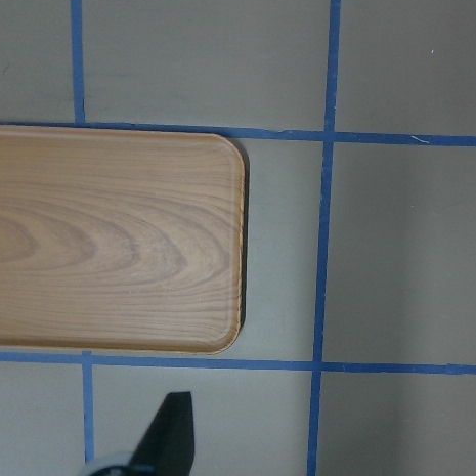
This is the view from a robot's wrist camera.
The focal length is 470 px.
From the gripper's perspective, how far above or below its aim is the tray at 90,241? Up 0.012 m.
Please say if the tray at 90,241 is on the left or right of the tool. Left.
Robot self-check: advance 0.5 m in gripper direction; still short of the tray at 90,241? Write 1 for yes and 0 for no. 0
